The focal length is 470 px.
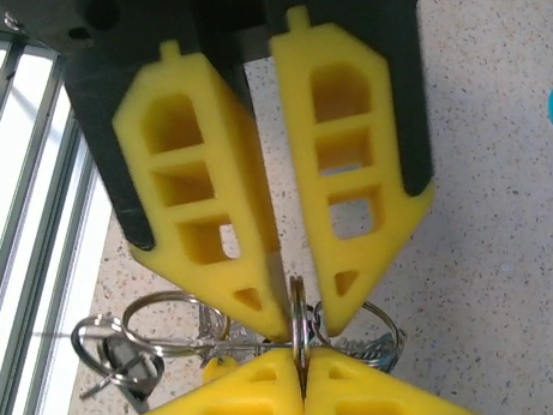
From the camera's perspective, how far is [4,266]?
28.0cm

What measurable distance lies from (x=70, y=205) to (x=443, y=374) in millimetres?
265

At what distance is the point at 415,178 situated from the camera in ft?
0.294

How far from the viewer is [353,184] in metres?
0.090

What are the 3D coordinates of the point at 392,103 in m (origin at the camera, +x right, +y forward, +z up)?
(0.022, 0.086, 0.019)

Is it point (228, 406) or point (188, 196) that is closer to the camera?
point (228, 406)

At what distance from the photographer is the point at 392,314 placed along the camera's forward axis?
314 mm

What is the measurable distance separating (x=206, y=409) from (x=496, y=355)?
1.002 feet

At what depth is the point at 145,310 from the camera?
0.935 feet

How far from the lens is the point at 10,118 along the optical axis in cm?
30.7

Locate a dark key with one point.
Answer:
(122, 365)

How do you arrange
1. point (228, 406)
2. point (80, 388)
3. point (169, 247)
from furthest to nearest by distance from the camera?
point (80, 388)
point (169, 247)
point (228, 406)

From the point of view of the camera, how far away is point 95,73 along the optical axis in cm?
8.7

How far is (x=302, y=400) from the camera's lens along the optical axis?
0.232 ft

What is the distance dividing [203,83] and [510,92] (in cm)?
38.4

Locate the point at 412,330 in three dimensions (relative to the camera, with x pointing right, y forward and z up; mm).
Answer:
(91, 313, -83)

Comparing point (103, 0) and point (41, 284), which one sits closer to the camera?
point (103, 0)

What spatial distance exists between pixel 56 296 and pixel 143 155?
0.741ft
